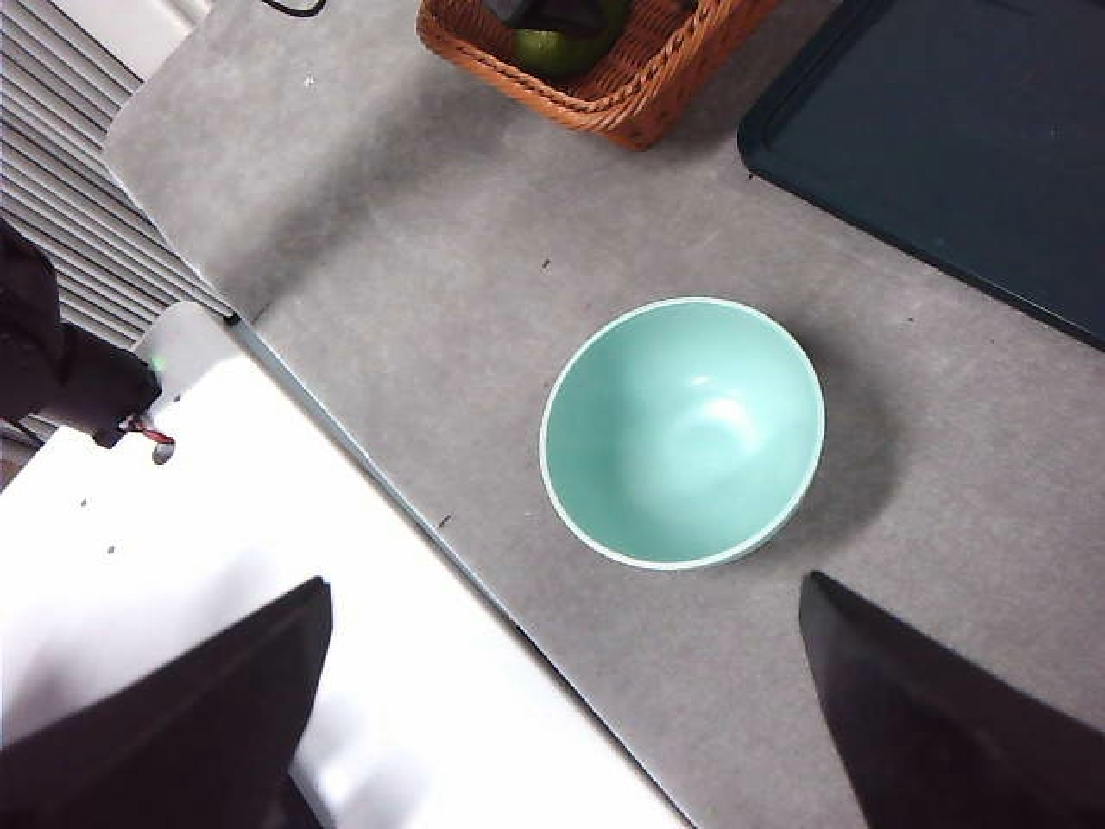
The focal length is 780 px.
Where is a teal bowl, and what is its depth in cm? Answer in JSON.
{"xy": [684, 418], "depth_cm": 37.4}
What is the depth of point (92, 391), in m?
0.48
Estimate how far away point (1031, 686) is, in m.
0.29
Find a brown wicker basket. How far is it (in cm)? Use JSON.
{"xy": [669, 50], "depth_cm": 38.9}
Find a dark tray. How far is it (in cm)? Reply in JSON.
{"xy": [938, 121], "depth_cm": 38.2}
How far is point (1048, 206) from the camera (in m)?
0.34
